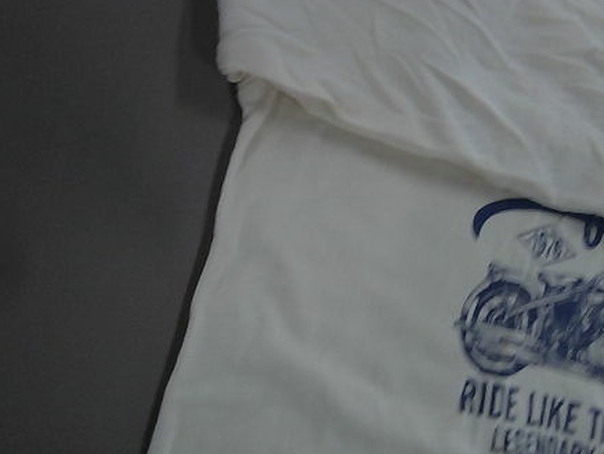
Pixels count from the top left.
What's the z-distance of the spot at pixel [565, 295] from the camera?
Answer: 33.3 centimetres
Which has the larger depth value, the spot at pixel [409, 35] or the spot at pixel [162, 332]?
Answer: the spot at pixel [409, 35]
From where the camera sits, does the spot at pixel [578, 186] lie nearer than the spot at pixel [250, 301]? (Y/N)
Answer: N
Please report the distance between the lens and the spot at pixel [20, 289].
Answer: 23.5 centimetres
